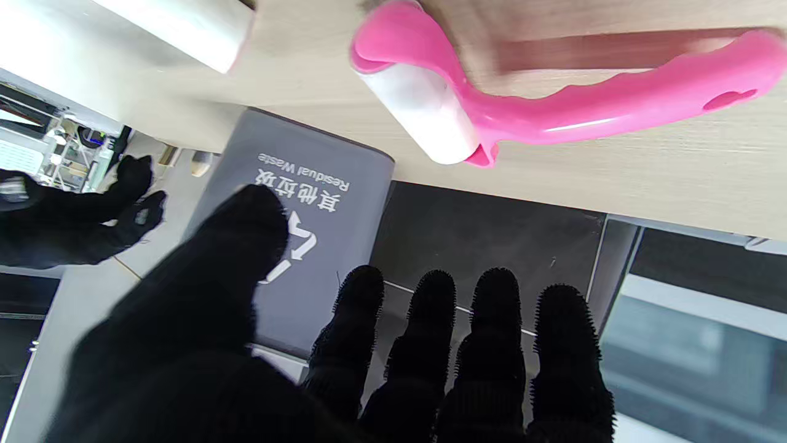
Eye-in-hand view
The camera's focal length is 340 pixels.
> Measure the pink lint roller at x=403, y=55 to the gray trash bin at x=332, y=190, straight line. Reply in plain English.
Close to 243 millimeters.
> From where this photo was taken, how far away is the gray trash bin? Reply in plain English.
It's roughly 380 millimeters from the lens.
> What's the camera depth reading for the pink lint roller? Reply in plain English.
It's 149 millimeters away.
